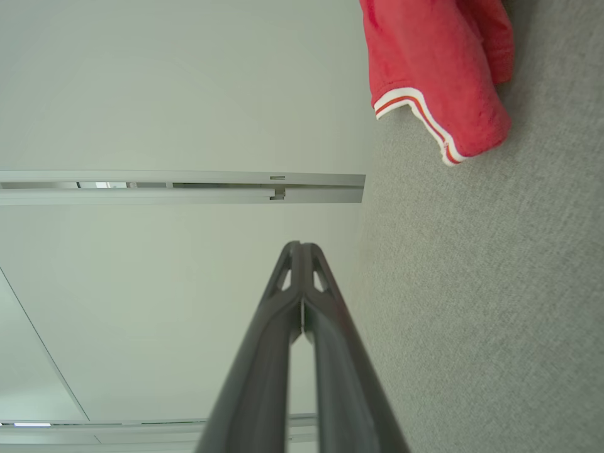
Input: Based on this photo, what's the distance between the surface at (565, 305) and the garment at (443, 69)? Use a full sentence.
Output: The distance of the surface at (565, 305) from the garment at (443, 69) is about 12.0 centimeters.
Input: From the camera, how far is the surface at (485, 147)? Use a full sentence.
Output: From the viewpoint of this photo, the surface at (485, 147) is 15.2 centimeters away.
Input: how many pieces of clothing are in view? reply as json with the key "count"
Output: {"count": 1}
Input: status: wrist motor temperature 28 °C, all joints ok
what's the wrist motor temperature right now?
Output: 28 °C
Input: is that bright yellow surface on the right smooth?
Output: it's grey, not yellow, and looks textured
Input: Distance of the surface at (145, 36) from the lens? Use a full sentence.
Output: The depth at the surface at (145, 36) is 48.4 centimeters.
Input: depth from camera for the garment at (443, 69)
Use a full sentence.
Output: From where the picture was taken, the garment at (443, 69) is about 14.9 centimeters away.
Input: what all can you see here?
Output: a red piece of fabric with striped white trim, a grey textured surface, pale white panels and a dark grey gripper.
